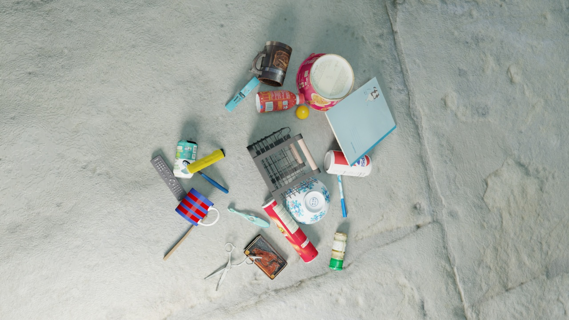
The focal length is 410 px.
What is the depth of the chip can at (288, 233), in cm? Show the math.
Opposite edges: (268, 200), (313, 259)
Actual size across the line of sight ≈ 21.5 cm
Size in the image = √((313 - 268)² + (259 - 200)²) = 74 px
Depth = focal length × actual size / size in the image = 410 × 21.5 / 74 = 119.1 cm
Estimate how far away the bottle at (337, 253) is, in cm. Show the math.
Opposite edges: (341, 232), (335, 270)
Actual size across the line of sight ≈ 11.6 cm
Size in the image = √((341 - 335)² + (270 - 232)²) = 38 px
Depth = focal length × actual size / size in the image = 410 × 11.6 / 38 = 125.2 cm
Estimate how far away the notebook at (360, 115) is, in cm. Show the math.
Opposite edges: (336, 140), (387, 104)
Actual size across the line of sight ≈ 18.6 cm
Size in the image = √((387 - 336)² + (140 - 104)²) = 62 px
Depth = focal length × actual size / size in the image = 410 × 18.6 / 62 = 123.0 cm
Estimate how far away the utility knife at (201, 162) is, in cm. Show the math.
Opposite edges: (183, 173), (223, 151)
Actual size across the line of sight ≈ 12.4 cm
Size in the image = √((223 - 183)² + (173 - 151)²) = 46 px
Depth = focal length × actual size / size in the image = 410 × 12.4 / 46 = 110.5 cm
